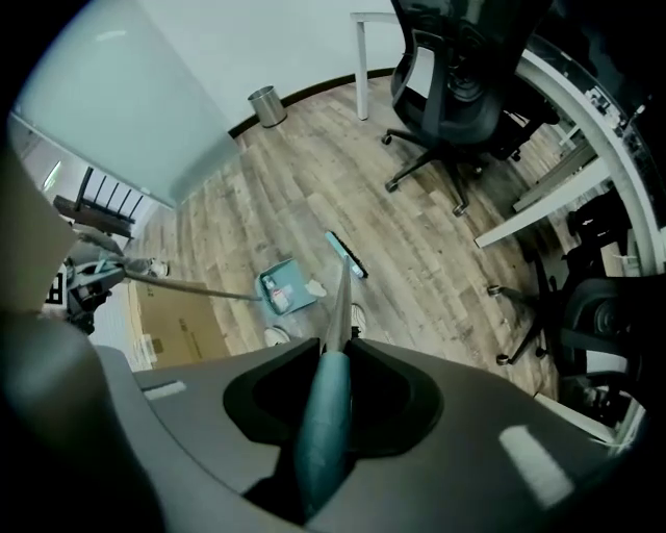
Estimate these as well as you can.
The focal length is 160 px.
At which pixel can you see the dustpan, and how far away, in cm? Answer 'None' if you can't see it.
[289, 287], 73.4 centimeters
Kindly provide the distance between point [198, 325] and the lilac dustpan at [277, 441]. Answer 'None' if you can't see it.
None
